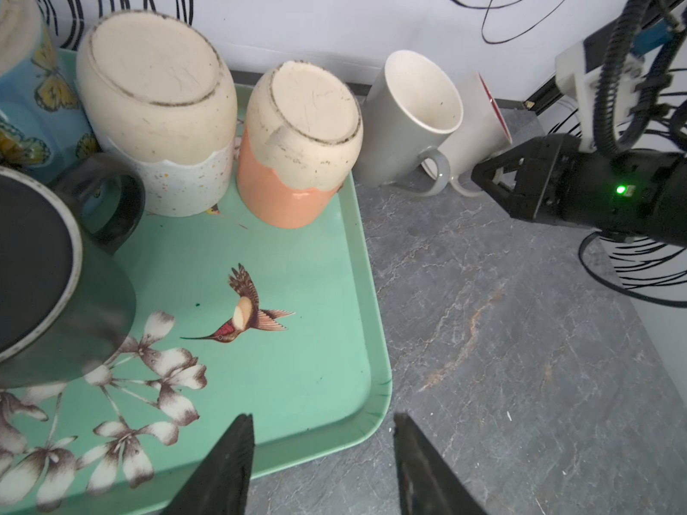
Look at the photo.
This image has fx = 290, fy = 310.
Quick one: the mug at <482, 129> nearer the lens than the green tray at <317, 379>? no
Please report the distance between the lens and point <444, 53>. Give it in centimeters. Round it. 42 cm
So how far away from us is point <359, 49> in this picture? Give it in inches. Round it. 14 in
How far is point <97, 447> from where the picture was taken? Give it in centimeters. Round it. 16 cm
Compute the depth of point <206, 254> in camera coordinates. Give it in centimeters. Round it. 22 cm
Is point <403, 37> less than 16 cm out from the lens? no
